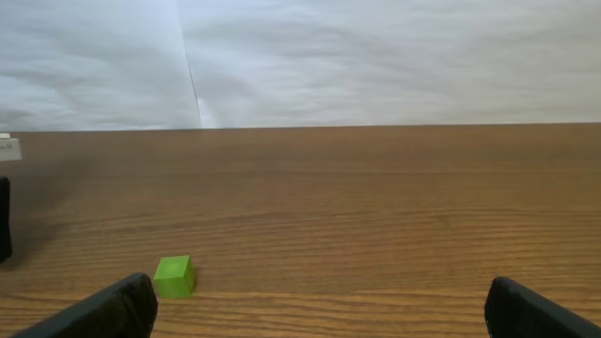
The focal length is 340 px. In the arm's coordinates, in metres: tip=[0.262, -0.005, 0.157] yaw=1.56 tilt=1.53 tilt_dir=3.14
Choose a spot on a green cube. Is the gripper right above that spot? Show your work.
Green cube: at (174, 277)
Where the gripper would land: below the picture
Error right in the picture ≈ -0.133 m
Error up in the picture ≈ 0.141 m
Picture right, in the arm's axes = (cos(yaw), sin(yaw)) = (cos(1.56), sin(1.56)) = (0.011, 1.000)
Picture up, in the arm's axes = (-sin(yaw), cos(yaw)) = (-1.000, 0.011)
Move = error right × picture right + error up × picture up = -0.133 × (0.011, 1.000) + 0.141 × (-1.000, 0.011) = (-0.142, -0.131) m
New position = tip + move = (0.262, -0.005) + (-0.142, -0.131) = (0.120, -0.136) m
Length of the move = √((-0.142)² + (-0.131)²) = 0.193 m
Lined up (within 0.02 m)? 0.193 ≥ 0.02, so no
